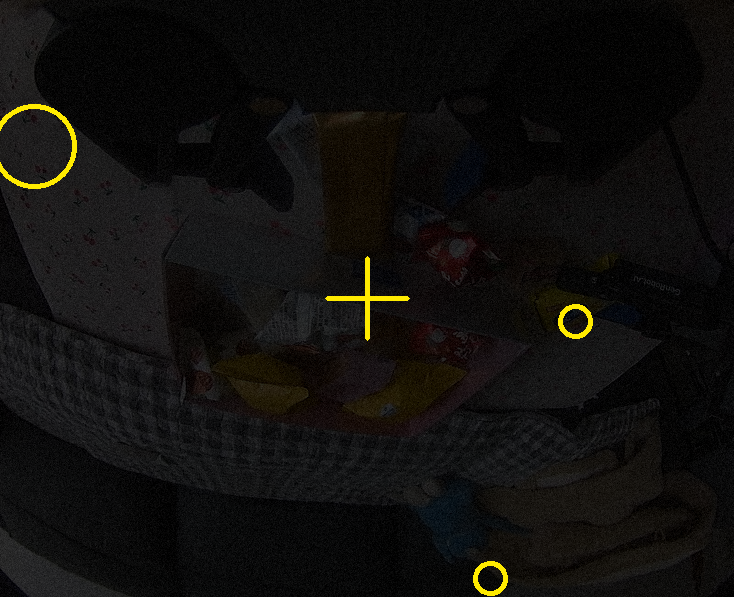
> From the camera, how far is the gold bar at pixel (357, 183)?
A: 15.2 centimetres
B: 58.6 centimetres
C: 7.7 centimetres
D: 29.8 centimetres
A: 15.2 centimetres
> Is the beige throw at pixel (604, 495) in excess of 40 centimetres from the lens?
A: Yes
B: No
A: Yes
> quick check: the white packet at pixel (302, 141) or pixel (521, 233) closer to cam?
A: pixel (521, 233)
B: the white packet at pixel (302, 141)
B: the white packet at pixel (302, 141)
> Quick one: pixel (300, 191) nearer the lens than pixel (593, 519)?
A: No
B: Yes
B: Yes
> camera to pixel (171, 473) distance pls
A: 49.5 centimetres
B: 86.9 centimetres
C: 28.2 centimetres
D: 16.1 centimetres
A: 49.5 centimetres
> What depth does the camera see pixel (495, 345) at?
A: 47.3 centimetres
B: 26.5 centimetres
B: 26.5 centimetres
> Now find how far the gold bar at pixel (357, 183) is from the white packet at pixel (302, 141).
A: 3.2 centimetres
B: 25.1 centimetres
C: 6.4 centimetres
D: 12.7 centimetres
A: 3.2 centimetres
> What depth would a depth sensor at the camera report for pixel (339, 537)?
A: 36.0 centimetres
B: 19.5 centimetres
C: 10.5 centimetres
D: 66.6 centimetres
D: 66.6 centimetres
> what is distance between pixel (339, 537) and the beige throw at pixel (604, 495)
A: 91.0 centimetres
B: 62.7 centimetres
B: 62.7 centimetres
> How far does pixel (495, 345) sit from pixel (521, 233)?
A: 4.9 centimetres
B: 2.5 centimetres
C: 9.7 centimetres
C: 9.7 centimetres
